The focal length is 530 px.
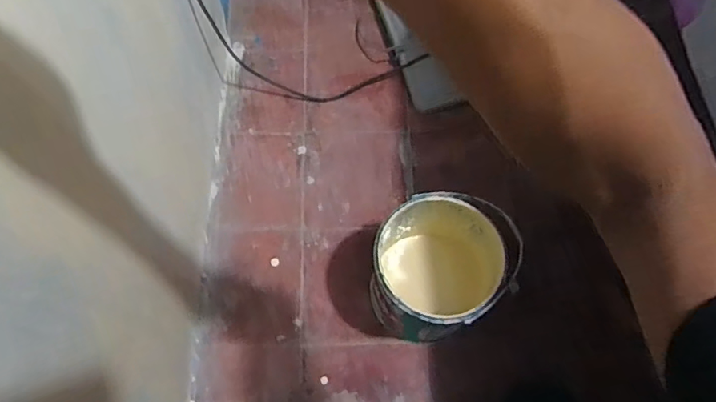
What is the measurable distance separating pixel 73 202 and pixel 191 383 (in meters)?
0.44

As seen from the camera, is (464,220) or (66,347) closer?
(66,347)

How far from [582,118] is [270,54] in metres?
0.95

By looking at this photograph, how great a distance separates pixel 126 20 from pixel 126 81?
7.0 centimetres

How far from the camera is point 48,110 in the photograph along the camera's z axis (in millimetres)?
452

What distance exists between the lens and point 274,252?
921 mm

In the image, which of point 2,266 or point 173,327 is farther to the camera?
point 173,327

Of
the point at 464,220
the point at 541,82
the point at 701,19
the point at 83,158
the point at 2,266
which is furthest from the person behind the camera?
the point at 464,220

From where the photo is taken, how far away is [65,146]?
0.48 m

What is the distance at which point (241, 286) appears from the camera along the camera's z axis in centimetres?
89.4

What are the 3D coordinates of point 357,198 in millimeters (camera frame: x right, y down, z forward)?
(-1, -4, 976)

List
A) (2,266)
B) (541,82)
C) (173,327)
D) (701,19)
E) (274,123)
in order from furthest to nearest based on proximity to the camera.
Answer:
(274,123) > (173,327) > (701,19) > (2,266) > (541,82)

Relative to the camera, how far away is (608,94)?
0.22m

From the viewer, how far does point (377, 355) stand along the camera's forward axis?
34.24 inches

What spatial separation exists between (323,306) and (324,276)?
5.0 centimetres

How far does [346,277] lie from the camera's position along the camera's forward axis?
90.6 cm

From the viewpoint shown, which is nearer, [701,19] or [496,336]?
[701,19]

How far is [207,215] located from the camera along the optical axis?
0.94 metres

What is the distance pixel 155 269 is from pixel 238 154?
362mm

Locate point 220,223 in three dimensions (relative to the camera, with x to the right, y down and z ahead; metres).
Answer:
(-0.241, 0.040, 0.937)

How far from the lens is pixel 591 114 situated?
220 mm

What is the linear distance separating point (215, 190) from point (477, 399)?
0.57 m

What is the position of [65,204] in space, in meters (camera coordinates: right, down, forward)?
(-0.259, 0.003, 0.473)
